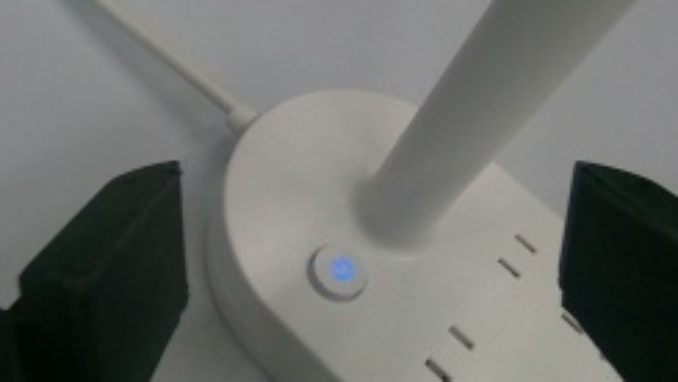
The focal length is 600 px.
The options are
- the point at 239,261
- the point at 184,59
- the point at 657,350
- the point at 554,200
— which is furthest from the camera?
the point at 554,200

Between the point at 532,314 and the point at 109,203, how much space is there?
134 millimetres

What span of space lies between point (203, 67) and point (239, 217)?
0.293 feet

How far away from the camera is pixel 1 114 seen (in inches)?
7.43

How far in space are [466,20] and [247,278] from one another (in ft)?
0.68

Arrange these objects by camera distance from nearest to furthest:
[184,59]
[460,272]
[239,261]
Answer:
[239,261]
[460,272]
[184,59]

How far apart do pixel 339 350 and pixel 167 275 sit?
0.239ft

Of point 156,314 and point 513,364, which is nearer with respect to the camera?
point 156,314

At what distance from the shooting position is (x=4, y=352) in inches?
2.40

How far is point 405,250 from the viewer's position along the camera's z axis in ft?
0.57

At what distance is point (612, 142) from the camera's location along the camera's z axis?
0.29 meters

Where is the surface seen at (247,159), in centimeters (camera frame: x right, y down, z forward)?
(-2.7, -0.9, 17.4)

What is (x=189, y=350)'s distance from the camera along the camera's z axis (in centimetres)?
16.9

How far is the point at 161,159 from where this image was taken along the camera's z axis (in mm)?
200

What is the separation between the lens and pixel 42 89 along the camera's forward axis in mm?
199

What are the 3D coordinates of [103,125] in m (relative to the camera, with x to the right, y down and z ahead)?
(-0.080, -0.022, 0.200)

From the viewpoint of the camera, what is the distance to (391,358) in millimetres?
155

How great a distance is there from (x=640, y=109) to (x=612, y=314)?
0.850 ft

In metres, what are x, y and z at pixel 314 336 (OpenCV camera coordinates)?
(-0.006, 0.036, 0.152)

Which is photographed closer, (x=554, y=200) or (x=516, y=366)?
(x=516, y=366)

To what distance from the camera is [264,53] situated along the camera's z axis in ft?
0.80

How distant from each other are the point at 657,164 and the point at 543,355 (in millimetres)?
165

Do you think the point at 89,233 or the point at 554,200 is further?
the point at 554,200
